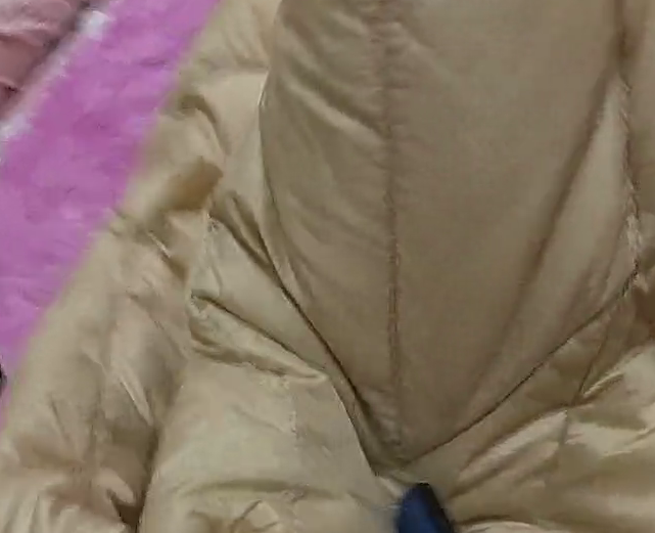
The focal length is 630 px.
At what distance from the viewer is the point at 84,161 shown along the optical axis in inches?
18.99

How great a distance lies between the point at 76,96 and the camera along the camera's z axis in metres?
0.578

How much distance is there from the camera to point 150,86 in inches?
20.04

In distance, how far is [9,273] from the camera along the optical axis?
0.427 meters

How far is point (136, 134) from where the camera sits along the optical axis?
46.9cm

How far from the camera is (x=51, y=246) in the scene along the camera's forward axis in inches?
16.75
